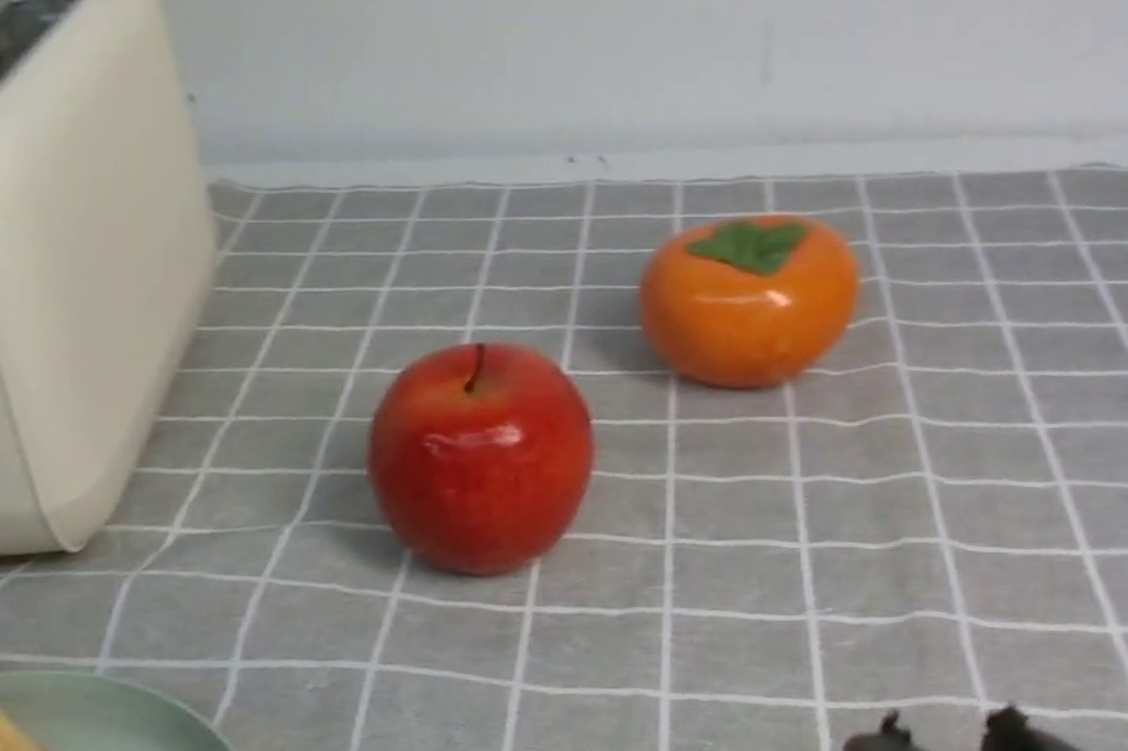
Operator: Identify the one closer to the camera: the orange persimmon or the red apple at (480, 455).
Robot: red apple
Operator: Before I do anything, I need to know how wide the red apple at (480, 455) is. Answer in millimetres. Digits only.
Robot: 77
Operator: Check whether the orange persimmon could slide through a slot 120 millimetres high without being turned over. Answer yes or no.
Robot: Yes.
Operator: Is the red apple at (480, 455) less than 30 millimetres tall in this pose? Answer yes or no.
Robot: No.
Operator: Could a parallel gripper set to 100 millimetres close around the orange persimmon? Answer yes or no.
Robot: Yes.
